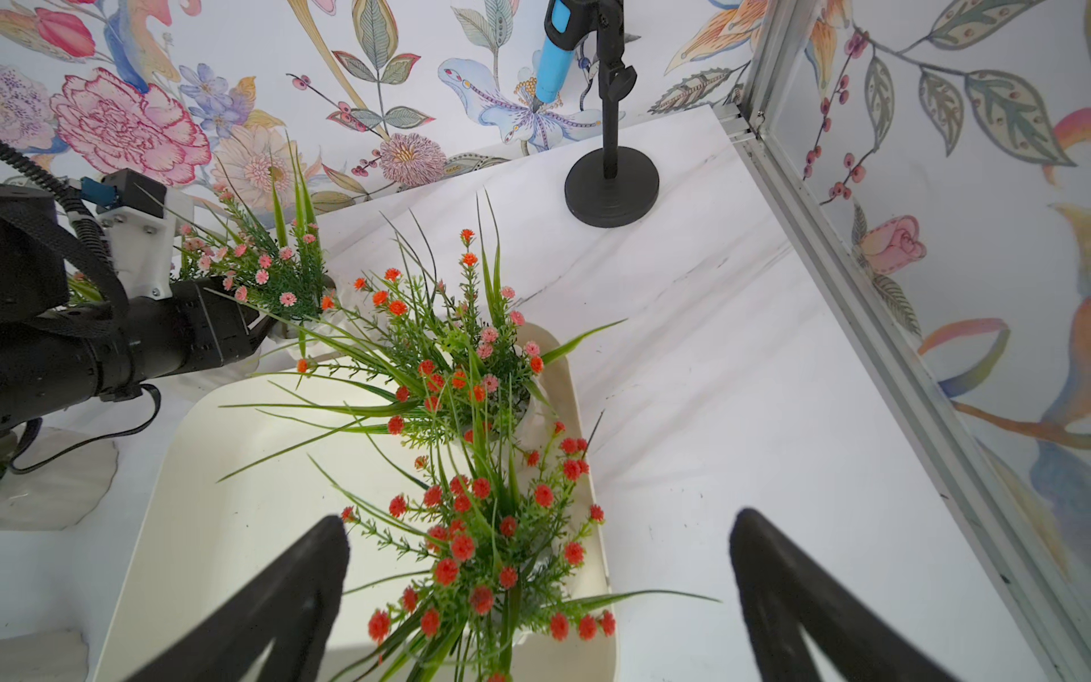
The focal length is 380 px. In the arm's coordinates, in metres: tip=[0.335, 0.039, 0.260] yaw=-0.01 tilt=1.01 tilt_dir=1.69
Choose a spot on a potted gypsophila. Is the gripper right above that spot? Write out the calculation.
Potted gypsophila: pixel (490, 522)
Spot straight below the gripper: (579, 557)
Gap right in the image ~ -0.045 m
Gap up in the image ~ 0.016 m
Image right, in the arm's axes = (cos(yaw), sin(yaw)) = (cos(-0.01), sin(-0.01)) = (1.000, -0.010)
Image up, in the arm's axes = (-sin(yaw), cos(yaw)) = (0.010, 1.000)
Move = gap right * image right + gap up * image up = -0.045 * (1.000, -0.010) + 0.016 * (0.010, 1.000) = (-0.045, 0.016) m
Goal = tip + move = (0.335, 0.039) + (-0.045, 0.016) = (0.290, 0.055) m
Length of the move = sqrt((-0.045)**2 + 0.016**2) = 0.048 m
Lined up (within 0.02 m)? 0.048 >= 0.02, so no
